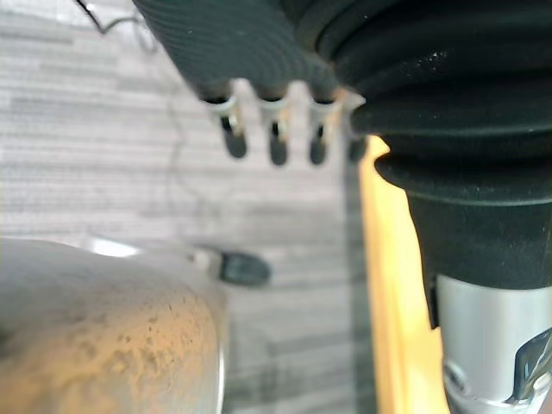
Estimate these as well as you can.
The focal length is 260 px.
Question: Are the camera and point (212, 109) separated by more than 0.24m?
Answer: No

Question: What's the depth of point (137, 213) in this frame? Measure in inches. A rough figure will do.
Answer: 20in

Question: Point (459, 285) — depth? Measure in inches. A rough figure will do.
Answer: 3in

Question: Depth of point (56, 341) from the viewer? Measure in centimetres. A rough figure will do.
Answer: 7cm

